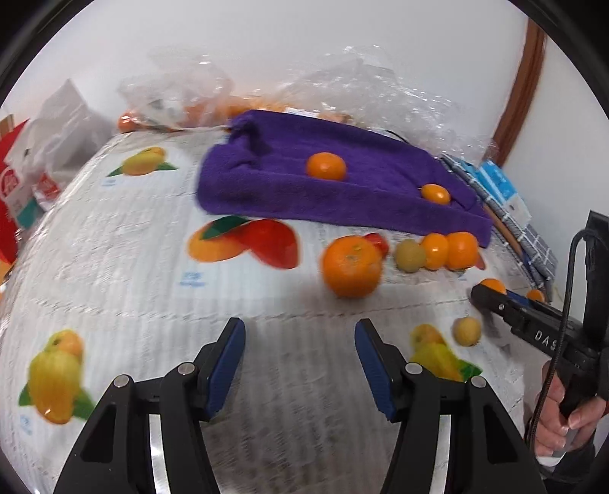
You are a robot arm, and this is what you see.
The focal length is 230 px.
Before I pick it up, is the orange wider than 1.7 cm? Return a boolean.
True
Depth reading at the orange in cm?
Approximately 13.4 cm.
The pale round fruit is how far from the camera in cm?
Somewhere near 13.8 cm.
